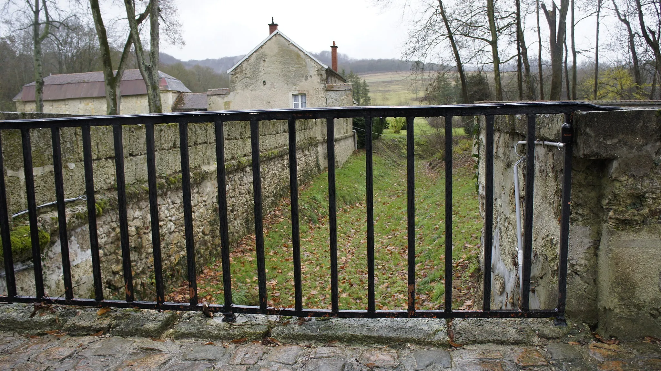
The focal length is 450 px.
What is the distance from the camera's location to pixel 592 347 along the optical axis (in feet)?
7.27

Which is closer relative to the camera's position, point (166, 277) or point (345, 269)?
point (166, 277)

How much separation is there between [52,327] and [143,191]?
3718 mm

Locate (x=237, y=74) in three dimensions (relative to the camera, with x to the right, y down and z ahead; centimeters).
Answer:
(-532, -632, 2547)

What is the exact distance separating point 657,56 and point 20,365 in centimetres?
2037

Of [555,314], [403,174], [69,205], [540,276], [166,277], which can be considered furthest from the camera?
[403,174]

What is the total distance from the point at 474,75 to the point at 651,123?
2426 centimetres

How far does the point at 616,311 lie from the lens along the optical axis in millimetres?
2254

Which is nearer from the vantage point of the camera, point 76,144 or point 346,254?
point 76,144

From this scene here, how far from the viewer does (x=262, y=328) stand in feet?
8.23

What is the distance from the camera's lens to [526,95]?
66.9 feet

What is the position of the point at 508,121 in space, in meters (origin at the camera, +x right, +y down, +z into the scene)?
(1.59, -0.57, 3.98)

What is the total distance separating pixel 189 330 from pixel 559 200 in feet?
7.59

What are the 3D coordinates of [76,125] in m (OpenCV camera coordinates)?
(-1.48, -0.35, 2.60)

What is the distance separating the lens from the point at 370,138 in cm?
241

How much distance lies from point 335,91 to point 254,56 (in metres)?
5.05

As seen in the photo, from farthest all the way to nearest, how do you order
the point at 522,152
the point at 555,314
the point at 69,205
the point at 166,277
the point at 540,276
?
the point at 166,277 → the point at 69,205 → the point at 522,152 → the point at 540,276 → the point at 555,314

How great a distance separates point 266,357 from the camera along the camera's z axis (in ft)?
7.38

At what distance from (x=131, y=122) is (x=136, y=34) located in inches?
619

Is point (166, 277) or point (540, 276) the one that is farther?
point (166, 277)

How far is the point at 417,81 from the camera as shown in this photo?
2089 centimetres

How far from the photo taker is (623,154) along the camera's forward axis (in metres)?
2.15

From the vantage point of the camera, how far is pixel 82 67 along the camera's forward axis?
34719 millimetres
